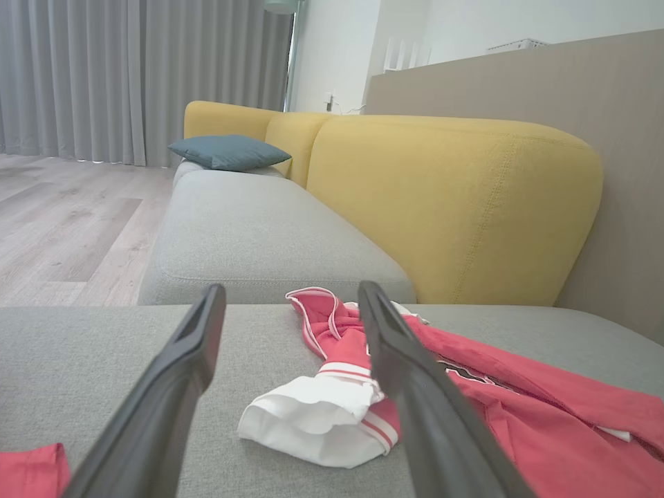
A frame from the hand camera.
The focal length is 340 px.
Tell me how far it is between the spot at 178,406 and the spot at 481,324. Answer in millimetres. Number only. 517
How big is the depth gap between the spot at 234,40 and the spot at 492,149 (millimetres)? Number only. 2517
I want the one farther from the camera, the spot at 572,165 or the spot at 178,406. spot at 572,165
